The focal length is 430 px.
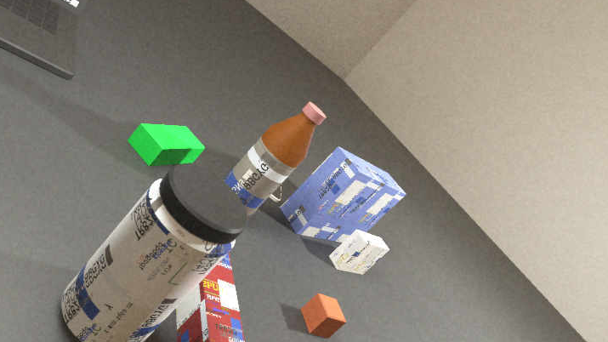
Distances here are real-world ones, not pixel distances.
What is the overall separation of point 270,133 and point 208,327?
10.52 inches

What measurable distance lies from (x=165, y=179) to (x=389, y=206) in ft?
1.91

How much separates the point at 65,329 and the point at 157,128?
30.3 centimetres

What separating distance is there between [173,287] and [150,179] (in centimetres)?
26.0

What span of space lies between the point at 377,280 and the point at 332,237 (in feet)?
0.40

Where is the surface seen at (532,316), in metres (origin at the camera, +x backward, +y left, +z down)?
(-1.692, -0.918, 0.585)

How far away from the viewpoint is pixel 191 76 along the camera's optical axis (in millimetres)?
920

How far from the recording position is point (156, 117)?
65.8 cm

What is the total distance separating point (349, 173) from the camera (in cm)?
66.6

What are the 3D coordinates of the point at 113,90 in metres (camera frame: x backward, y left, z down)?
(-0.625, 0.276, -0.117)

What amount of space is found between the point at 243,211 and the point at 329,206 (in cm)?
38.3

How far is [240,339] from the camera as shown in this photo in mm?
361

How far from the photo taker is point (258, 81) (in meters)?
1.35

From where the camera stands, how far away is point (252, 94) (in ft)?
3.86

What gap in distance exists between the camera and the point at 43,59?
532 millimetres

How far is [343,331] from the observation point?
0.58 meters

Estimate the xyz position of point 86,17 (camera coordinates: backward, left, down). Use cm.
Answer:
(-75.6, 38.2, -27.0)

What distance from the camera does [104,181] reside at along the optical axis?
18.09 inches
